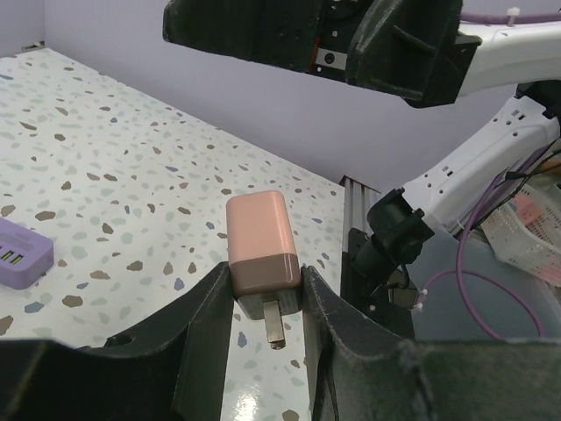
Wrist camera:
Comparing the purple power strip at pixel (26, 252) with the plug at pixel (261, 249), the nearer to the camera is the plug.
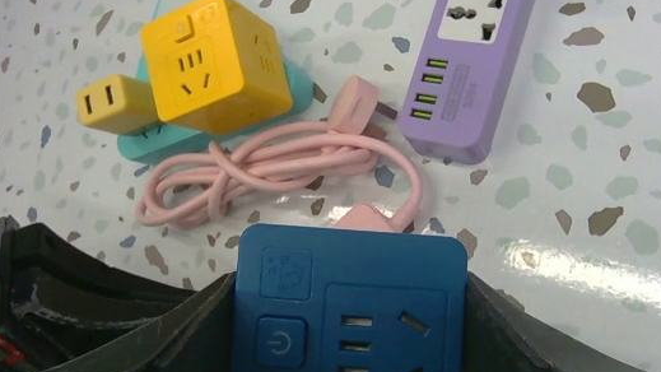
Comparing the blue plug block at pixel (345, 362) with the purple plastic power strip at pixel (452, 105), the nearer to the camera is the blue plug block.
